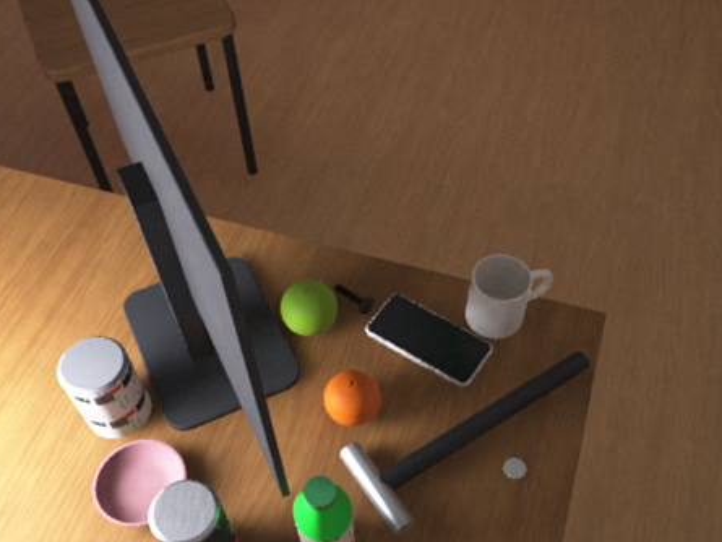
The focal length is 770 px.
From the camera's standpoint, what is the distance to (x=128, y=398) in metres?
0.836

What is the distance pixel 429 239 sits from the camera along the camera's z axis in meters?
1.999

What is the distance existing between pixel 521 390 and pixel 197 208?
52.0 centimetres

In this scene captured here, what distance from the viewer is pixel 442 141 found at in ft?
7.287

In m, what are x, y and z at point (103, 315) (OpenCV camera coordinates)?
(-0.331, 0.058, 0.990)

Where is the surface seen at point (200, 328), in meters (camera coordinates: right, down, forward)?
(-0.186, 0.067, 0.892)

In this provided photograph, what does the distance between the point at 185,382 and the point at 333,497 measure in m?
0.309

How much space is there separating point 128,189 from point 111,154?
1.574 metres

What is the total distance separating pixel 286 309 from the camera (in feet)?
3.047

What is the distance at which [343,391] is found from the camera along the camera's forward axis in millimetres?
847

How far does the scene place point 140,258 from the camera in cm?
104.7

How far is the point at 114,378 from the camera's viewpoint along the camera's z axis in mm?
804

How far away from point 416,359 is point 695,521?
940mm

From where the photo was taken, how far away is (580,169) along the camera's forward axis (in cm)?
214.4

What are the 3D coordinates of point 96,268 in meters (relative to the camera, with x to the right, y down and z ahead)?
(-0.353, -0.002, 1.038)

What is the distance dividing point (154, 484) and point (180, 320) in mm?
185

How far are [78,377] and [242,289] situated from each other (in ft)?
0.842

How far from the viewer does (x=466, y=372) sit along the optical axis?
3.008ft
